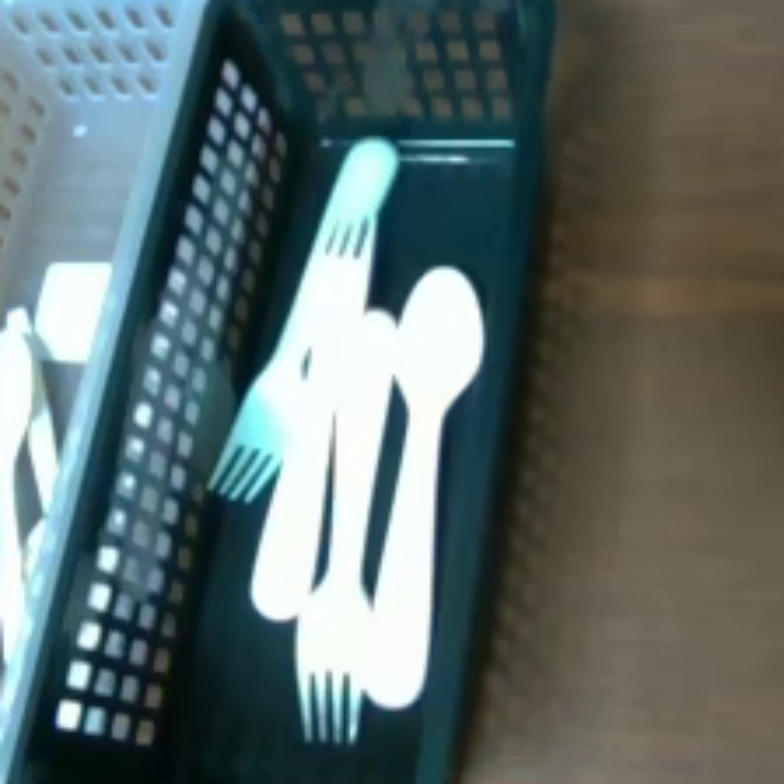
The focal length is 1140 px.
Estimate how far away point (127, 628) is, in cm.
36.9
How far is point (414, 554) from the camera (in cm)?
38.9
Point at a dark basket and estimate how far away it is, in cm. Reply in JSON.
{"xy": [383, 43], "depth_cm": 41.6}
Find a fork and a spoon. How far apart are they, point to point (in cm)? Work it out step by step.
Fork: at (337, 274), depth ≈ 43.2 cm
Spoon: at (439, 337), depth ≈ 41.5 cm
Difference across the image ≈ 4.5 cm
Depth difference = 43.2 - 41.5 = 1.7 cm
Straight-line distance = √(difference across the image² + depth difference²) = √(4.5² + 1.7²) = 4.8 cm
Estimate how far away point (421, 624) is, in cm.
37.9
